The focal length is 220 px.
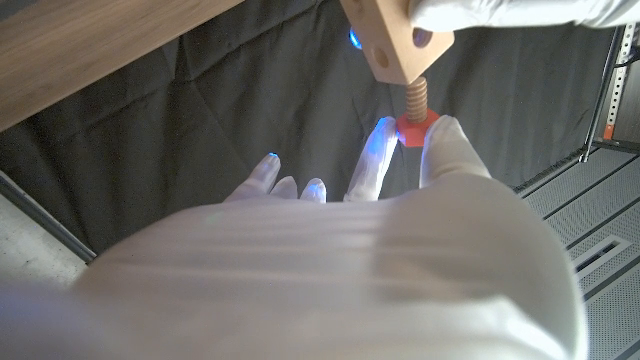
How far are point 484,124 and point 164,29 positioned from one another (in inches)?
30.34

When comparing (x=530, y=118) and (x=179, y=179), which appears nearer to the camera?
(x=179, y=179)

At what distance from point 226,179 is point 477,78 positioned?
671 mm

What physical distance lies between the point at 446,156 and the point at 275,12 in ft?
1.460

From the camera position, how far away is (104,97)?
384 mm

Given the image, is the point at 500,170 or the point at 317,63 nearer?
the point at 317,63

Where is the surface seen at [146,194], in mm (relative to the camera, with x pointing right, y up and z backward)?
(-371, -13, -465)

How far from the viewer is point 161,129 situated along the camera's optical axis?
428 mm

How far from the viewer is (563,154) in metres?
0.796

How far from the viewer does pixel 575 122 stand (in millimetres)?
746

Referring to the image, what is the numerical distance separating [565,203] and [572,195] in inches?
2.60

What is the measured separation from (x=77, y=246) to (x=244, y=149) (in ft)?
1.307

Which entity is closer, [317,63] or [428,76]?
[317,63]

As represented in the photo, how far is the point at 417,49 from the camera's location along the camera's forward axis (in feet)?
0.332

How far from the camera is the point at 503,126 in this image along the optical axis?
2.197 feet

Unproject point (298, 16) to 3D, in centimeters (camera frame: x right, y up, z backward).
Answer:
(-4.8, 29.8, -42.0)

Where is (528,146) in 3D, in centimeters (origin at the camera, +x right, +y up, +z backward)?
(67.1, 12.5, -73.1)

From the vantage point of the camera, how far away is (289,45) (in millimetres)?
433

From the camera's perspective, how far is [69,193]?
1.401 ft

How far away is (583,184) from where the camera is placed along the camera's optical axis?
1.410 m

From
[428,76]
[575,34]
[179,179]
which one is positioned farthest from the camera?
[575,34]

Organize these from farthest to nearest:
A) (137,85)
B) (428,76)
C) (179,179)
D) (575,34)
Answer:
(575,34) > (428,76) > (179,179) > (137,85)

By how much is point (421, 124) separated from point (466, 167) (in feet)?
0.142
